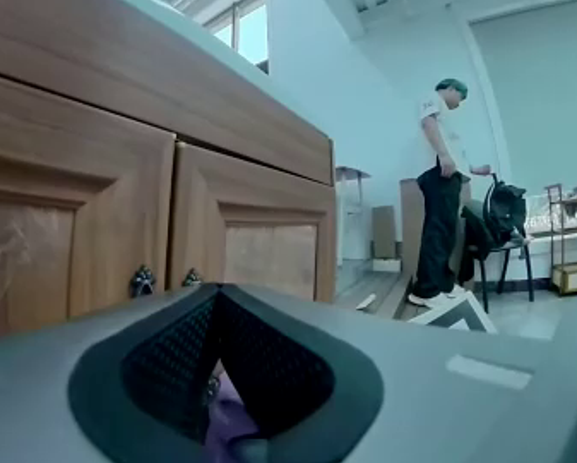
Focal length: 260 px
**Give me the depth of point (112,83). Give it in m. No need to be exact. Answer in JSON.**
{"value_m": 0.10}

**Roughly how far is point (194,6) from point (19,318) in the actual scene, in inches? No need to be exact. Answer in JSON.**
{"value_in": 232}

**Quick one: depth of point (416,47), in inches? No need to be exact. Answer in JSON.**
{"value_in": 87}

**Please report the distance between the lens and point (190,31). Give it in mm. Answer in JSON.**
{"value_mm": 139}

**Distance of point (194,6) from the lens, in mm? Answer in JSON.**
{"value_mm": 3597}

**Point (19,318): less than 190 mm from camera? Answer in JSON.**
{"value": true}

